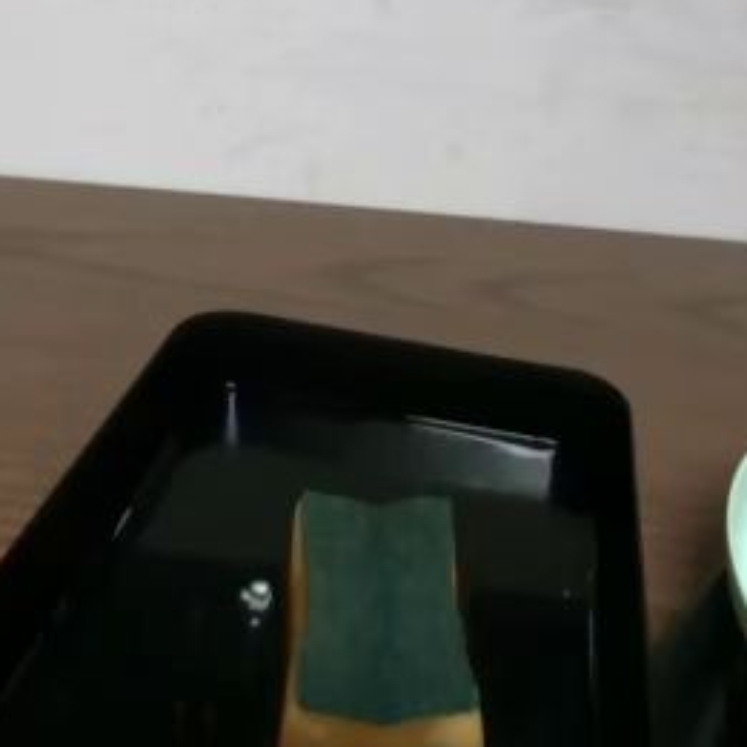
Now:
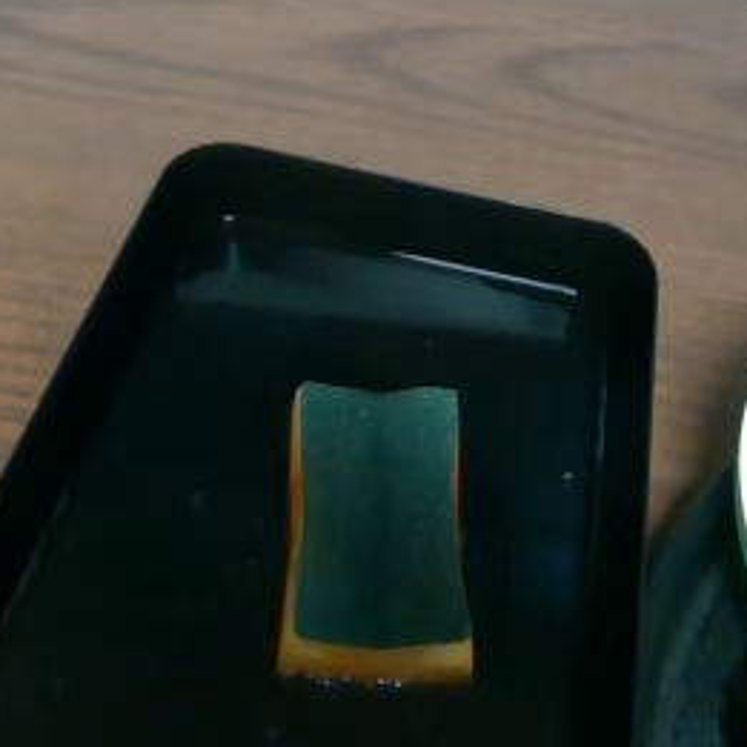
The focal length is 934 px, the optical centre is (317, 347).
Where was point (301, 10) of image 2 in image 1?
[295, 245]
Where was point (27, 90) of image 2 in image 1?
[48, 297]
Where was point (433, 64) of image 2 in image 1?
[413, 283]
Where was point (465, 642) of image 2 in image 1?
[473, 714]
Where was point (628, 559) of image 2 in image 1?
[633, 651]
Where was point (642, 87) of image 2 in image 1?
[601, 301]
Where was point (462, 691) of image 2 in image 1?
out of view
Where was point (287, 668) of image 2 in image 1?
out of view
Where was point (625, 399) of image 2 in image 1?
[614, 522]
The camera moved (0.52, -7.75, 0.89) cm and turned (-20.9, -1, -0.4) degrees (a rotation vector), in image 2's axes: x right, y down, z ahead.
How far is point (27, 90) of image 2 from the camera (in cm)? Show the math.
Same point in image 1: (48, 297)
Lens distortion: small
Without the rotation = (48, 297) rotated by (20.9, 1, 0.4) degrees = (43, -69)
Disparity in y = -69 - 90 = -159 px
Pixels from centre = -69 - 347 = -416 px
Depth = (focal length * move down - pixels from centre * move ahead) / disparity = (934 * (-7.75) - (-416) * 0.89) / (-159) = (-7238.5 - (-370.24)) / (-159) = -6868.26 / (-159) = 43.2 cm
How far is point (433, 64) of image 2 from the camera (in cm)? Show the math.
Same point in image 1: (413, 283)
Lens distortion: small
Without the rotation = (413, 283) rotated by (20.9, 1, 0.4) degrees = (442, -85)
Disparity in y = -85 - 64 = -149 px
Pixels from centre = -85 - 347 = -432 px
Depth = (focal length * move down - pixels from centre * move ahead) / disparity = (934 * (-7.75) - (-432) * 0.89) / (-149) = (-7238.5 - (-384.48)) / (-149) = -6854.02 / (-149) = 46.0 cm
